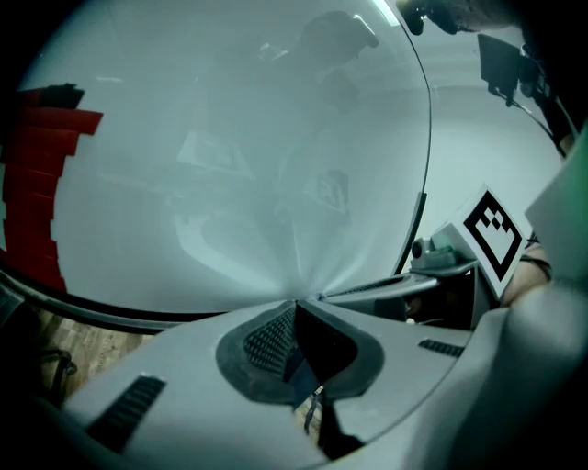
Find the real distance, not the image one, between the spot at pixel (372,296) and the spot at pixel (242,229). 10.9cm
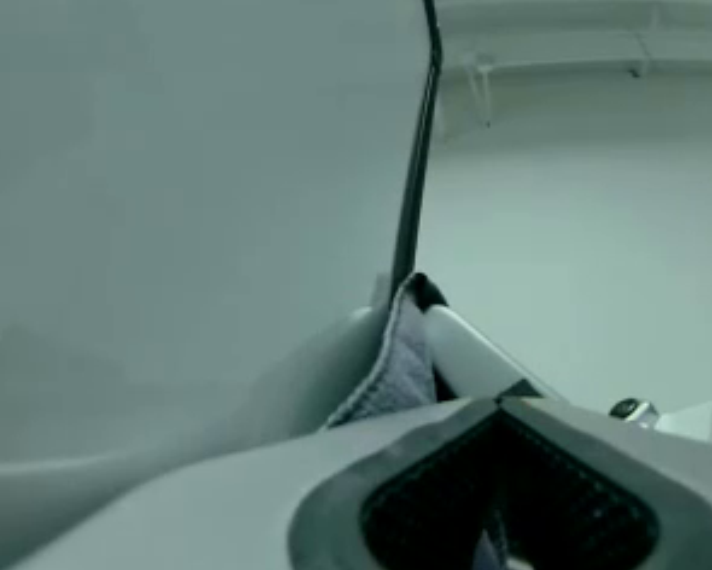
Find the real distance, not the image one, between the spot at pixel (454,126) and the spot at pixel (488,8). 63.9cm
